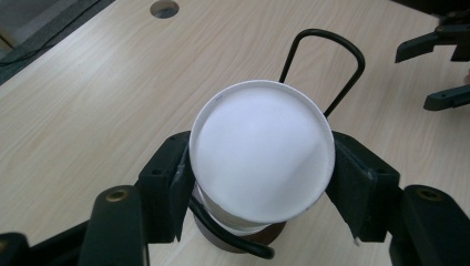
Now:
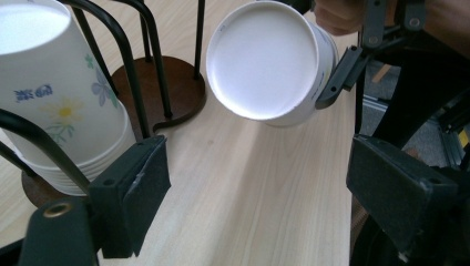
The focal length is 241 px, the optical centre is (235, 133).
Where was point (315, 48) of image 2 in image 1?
moved
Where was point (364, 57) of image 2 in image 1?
moved
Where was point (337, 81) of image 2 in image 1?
moved
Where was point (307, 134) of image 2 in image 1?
hidden
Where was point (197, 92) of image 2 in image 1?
hidden
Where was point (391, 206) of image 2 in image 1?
on the gripper
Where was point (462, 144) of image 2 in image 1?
out of view
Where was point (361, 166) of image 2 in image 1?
on the gripper
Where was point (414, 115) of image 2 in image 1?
out of view
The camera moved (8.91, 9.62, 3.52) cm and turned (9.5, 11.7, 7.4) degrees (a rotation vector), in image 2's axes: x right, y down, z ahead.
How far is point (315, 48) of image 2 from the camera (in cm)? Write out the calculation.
In image 1: it moved, so can't triangulate
Estimated depth ≈ 10.0 cm
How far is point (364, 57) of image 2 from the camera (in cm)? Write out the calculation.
In image 1: it moved, so can't triangulate
Estimated depth ≈ 14.3 cm
